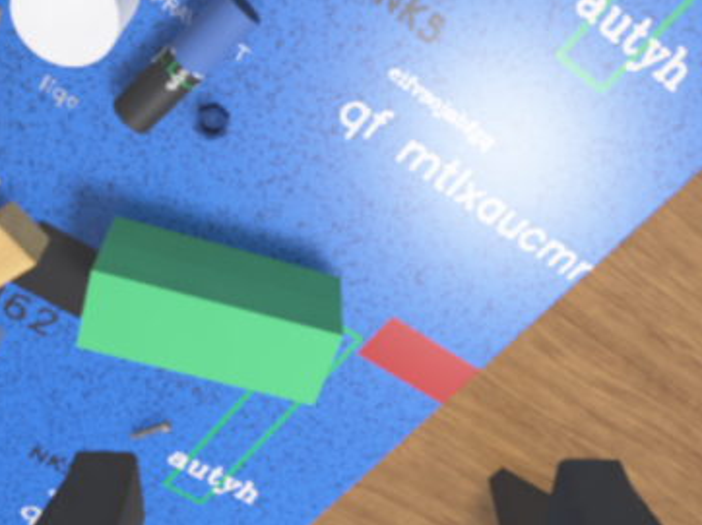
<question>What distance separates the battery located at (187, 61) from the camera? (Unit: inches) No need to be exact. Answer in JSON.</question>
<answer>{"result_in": 12}</answer>
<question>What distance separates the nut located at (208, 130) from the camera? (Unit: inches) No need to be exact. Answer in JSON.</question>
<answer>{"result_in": 13}</answer>
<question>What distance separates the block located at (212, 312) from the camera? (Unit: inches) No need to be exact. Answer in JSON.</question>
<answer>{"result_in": 13}</answer>
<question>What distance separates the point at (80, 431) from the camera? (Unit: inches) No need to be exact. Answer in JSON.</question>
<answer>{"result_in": 17}</answer>
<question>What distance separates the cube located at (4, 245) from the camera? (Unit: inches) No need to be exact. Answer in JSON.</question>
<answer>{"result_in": 13}</answer>
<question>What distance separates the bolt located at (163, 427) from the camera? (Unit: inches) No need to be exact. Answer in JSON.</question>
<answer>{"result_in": 16}</answer>
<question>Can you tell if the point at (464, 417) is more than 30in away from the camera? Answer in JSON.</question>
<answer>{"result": true}</answer>
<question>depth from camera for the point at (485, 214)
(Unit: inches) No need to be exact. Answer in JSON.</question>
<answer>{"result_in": 14}</answer>
